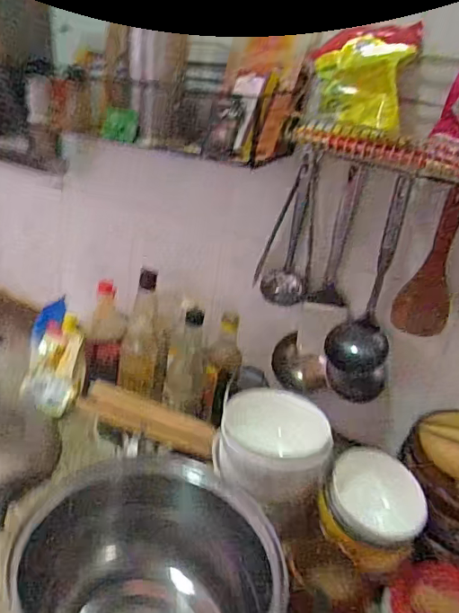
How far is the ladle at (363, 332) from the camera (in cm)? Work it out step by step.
Endpoints: (411, 178), (328, 364)
Physical span ~ 32.9 cm
Span in pixels = sqrt((411 - 328)**2 + (364 - 178)**2) = 204 px
Focal length ~ 510 px
Distance from the camera = focal length * physical span / span in pixels = 510 * 32.9 / 204 = 82.2 cm
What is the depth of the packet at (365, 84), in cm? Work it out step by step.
Endpoints: (314, 68), (397, 87)
Physical span ~ 11.8 cm
Span in pixels = sqrt((397 - 314)**2 + (87 - 68)**2) = 85 px
Distance from the camera = focal length * physical span / span in pixels = 510 * 11.8 / 85 = 70.8 cm
